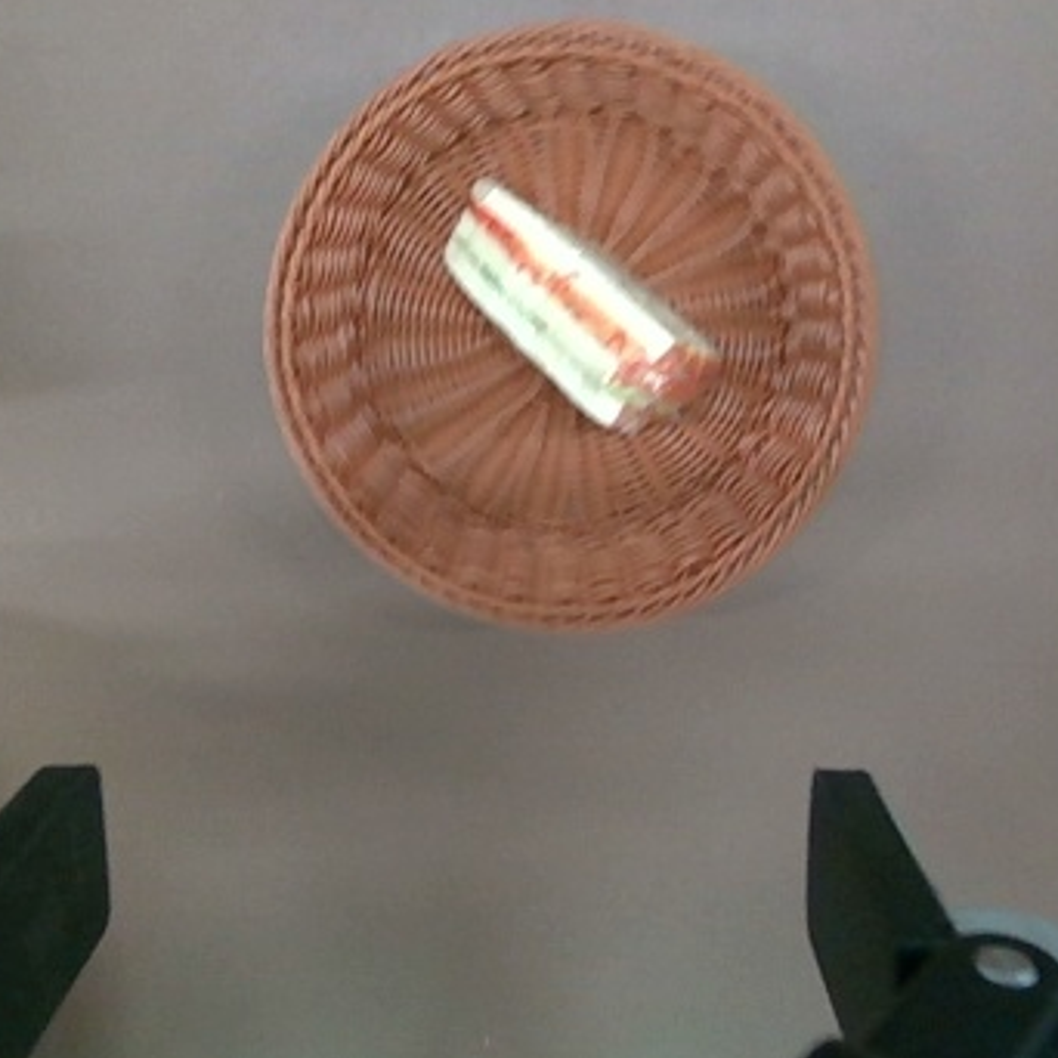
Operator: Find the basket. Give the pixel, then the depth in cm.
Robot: x=459, y=484, 63 cm
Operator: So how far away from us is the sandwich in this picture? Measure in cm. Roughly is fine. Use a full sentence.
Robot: The sandwich has a depth from the camera of 52 cm.
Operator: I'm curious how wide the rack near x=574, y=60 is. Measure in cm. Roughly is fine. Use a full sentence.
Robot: I can't spot any rack.
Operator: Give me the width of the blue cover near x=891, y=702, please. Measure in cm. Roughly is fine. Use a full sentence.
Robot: I'd need a view that shows the blue cover, and this one doesn't.
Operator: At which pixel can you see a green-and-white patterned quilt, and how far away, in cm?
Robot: I don't see the green-and-white patterned quilt anywhere in the frame.
